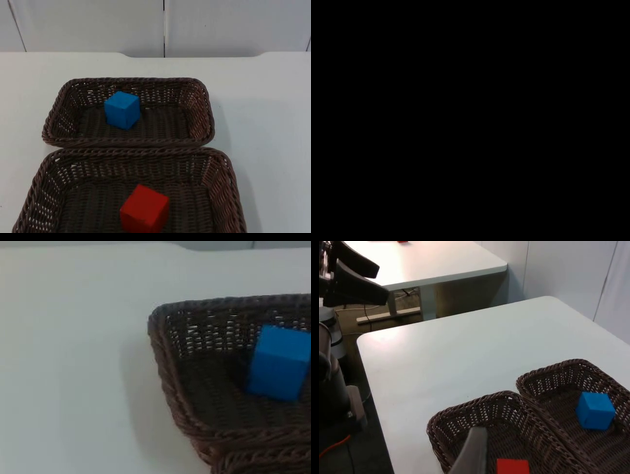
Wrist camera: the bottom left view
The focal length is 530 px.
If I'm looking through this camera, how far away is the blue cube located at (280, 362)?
502 mm.
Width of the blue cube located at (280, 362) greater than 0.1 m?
No.
